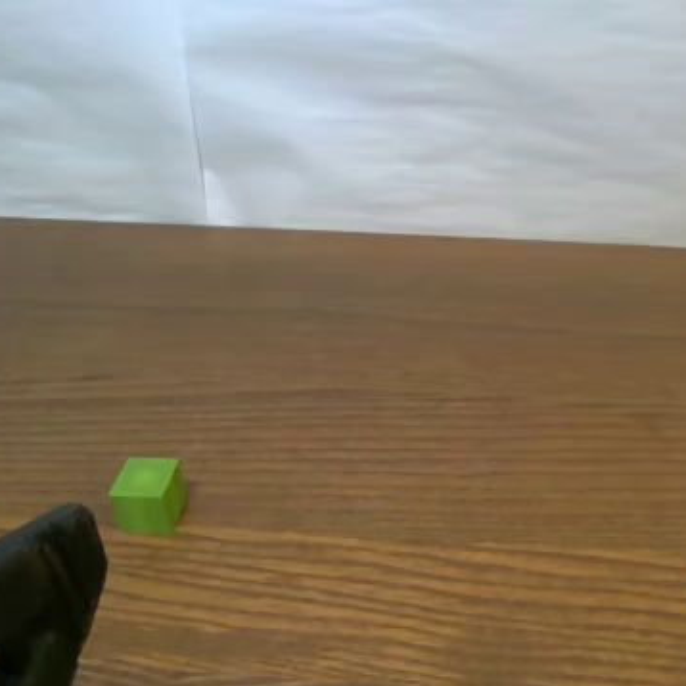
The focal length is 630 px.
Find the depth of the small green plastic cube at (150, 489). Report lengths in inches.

That's 11.8in.

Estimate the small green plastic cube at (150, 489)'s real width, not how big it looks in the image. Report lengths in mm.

About 35mm, judging by the image.

